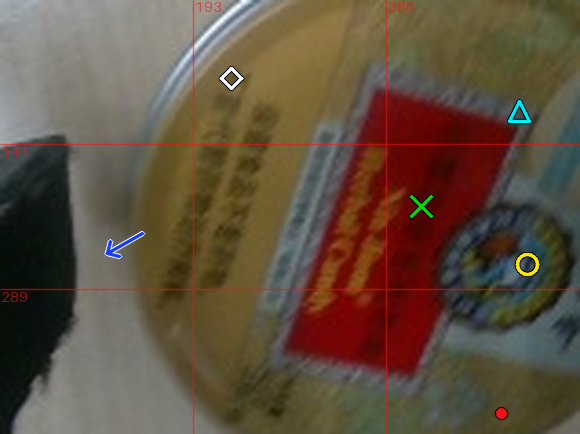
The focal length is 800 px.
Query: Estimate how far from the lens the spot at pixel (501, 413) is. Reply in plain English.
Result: The camera is 110 millimeters from the spot at pixel (501, 413).
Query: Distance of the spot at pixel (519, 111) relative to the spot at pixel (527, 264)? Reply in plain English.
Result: 21 millimeters
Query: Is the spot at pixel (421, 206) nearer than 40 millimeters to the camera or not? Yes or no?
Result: no
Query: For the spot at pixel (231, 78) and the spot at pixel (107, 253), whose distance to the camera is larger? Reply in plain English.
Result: The spot at pixel (107, 253) is farther.
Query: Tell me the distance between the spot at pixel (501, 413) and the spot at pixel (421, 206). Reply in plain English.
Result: They're about 34 millimeters apart.
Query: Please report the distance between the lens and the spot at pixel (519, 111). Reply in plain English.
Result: Looks like 92 millimeters.
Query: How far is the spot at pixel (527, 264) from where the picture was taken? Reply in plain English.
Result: I'd say 101 millimeters.
